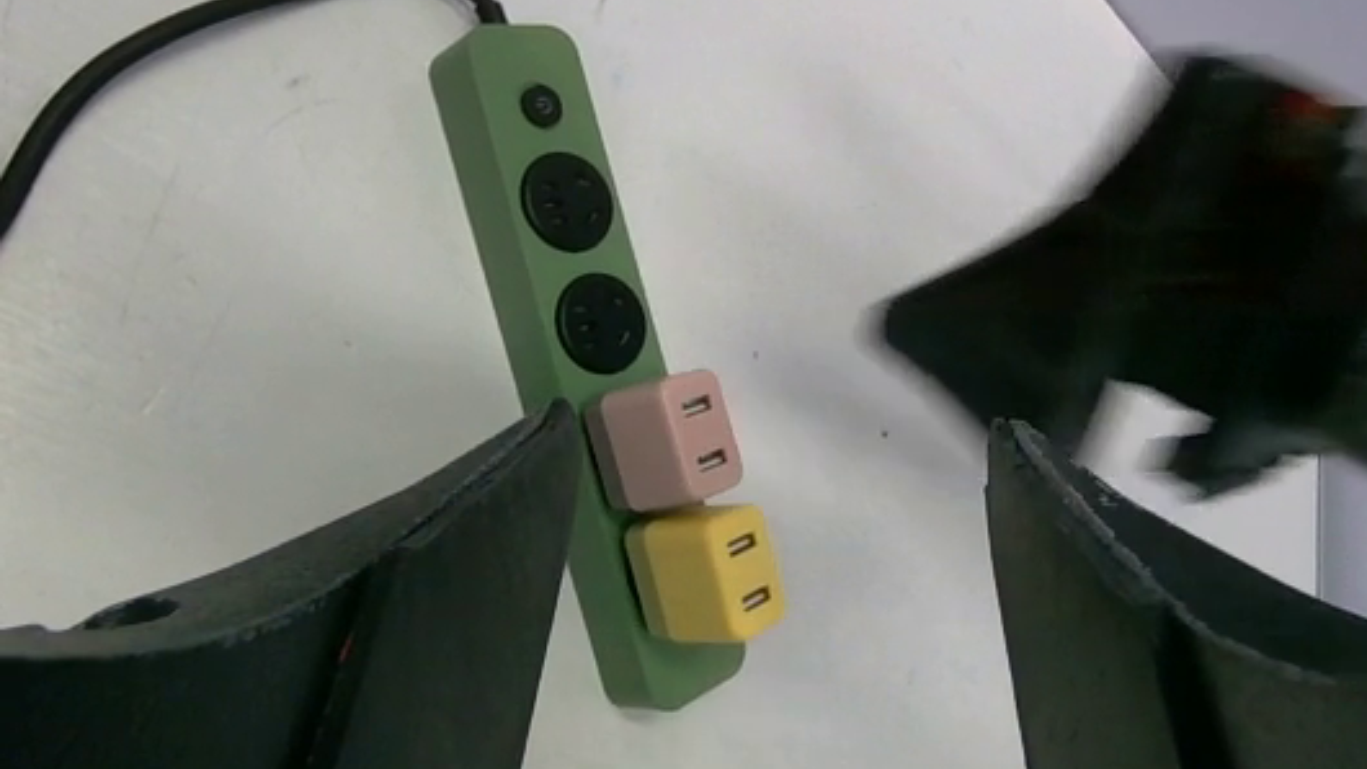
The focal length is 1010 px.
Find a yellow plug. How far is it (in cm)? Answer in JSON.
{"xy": [702, 561], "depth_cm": 31.6}
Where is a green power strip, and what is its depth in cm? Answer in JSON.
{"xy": [511, 91], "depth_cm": 35.2}
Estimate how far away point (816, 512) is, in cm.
45.2
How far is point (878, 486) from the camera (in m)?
0.482
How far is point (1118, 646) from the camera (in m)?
0.085
